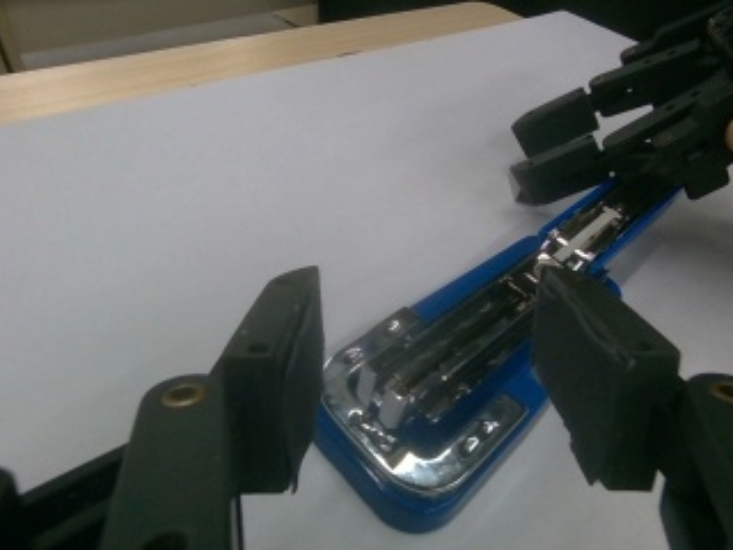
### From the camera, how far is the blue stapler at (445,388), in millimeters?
136 millimeters.

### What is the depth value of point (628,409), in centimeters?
6.9 centimeters.

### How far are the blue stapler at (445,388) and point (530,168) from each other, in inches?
5.2 inches.

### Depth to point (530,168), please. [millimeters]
226 millimeters.

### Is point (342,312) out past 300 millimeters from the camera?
No.

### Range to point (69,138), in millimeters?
246 millimeters.

